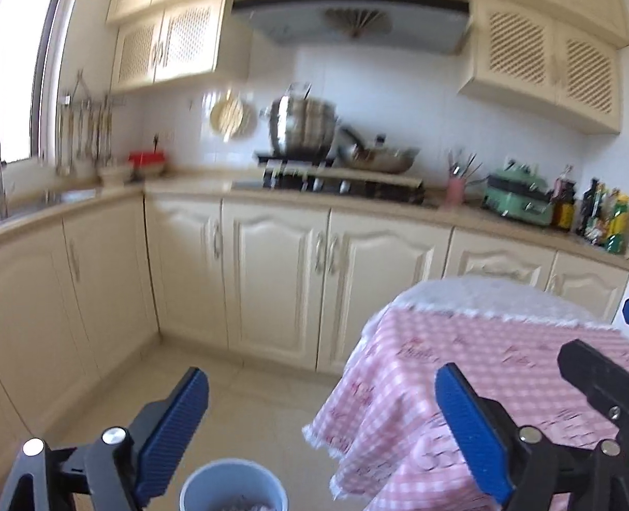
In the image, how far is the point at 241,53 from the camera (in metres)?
1.401

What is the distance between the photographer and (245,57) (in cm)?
145.1

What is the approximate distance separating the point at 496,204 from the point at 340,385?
985mm

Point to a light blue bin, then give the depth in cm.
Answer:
[234,510], 61.7 cm

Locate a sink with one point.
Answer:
[14,212]

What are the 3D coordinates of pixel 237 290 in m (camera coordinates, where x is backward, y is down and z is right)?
(-1.244, 0.138, -0.308)

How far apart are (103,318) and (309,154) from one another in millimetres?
1074

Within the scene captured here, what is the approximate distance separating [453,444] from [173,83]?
1.863 metres

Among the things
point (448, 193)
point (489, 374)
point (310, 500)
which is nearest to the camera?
point (489, 374)

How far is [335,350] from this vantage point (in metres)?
1.211

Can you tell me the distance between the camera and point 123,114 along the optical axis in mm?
1555

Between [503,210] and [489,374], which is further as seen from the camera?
[503,210]

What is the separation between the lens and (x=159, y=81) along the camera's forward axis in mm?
1335

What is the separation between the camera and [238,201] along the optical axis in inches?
44.24

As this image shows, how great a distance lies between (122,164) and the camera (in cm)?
154.8

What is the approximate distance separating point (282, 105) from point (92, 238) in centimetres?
89.9

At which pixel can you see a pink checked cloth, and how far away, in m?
(499, 378), 0.335 m

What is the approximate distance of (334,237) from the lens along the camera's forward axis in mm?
1073

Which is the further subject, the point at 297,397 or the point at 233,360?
the point at 233,360

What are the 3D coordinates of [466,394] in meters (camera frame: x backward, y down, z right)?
(-0.085, 0.043, 0.048)
